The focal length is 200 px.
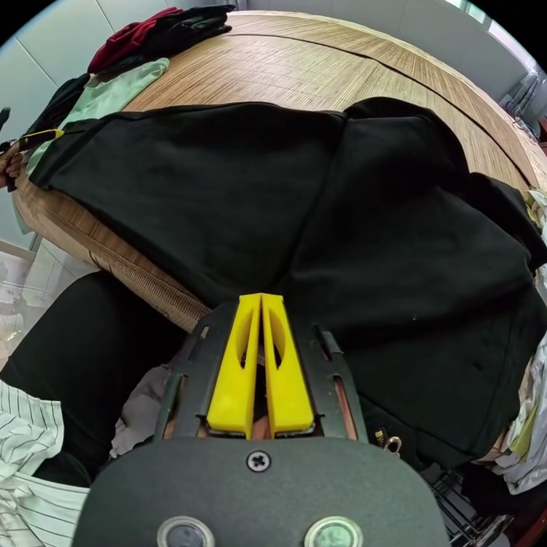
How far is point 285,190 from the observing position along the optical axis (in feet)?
0.707

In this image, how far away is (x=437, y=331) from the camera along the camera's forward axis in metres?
0.163

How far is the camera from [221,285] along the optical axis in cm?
18.5

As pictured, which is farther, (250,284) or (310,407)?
(250,284)

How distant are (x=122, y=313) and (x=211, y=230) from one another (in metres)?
0.198

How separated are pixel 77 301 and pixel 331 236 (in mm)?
345

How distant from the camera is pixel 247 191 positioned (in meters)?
0.215

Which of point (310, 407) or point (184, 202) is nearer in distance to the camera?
point (310, 407)

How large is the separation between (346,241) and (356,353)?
0.108 meters

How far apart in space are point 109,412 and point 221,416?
0.311 m

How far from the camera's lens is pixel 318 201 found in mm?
211

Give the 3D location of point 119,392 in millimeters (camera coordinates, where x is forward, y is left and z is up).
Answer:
(225, 244, -178)

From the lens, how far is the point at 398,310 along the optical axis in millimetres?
174

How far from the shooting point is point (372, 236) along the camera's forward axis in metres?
0.199

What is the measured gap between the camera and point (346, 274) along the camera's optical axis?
0.618 ft

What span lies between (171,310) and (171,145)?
9.11 inches

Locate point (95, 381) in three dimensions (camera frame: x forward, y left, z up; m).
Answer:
(0.182, 0.243, -0.137)

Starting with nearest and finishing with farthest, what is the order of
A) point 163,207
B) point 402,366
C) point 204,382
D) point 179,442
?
point 179,442 < point 204,382 < point 402,366 < point 163,207

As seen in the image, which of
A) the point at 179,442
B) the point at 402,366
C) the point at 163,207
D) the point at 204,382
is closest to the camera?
the point at 179,442

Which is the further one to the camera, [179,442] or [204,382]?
[204,382]

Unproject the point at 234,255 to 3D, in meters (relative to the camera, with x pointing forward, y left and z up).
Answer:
(0.194, 0.038, 0.017)

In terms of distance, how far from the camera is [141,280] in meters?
0.204

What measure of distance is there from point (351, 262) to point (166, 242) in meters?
0.188
